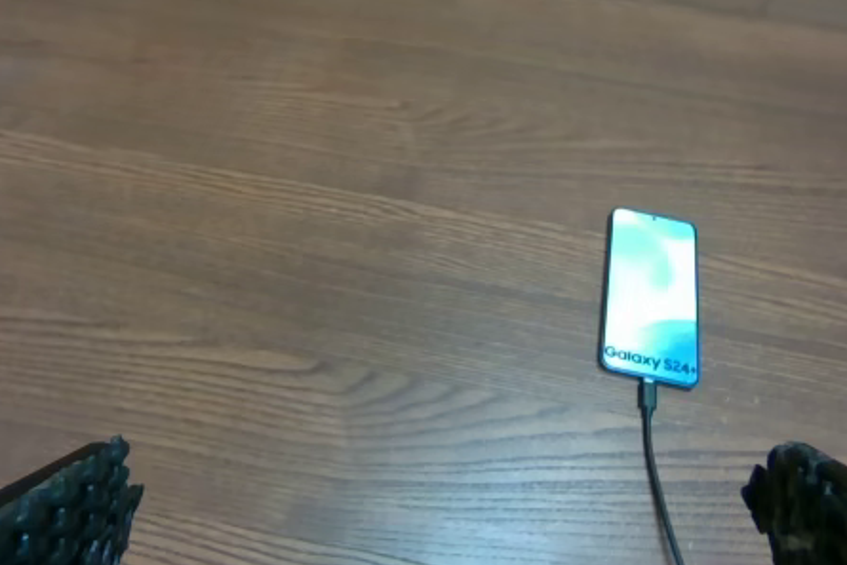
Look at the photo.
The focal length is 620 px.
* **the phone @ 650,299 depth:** 49.8cm
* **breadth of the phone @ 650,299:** 7.7cm
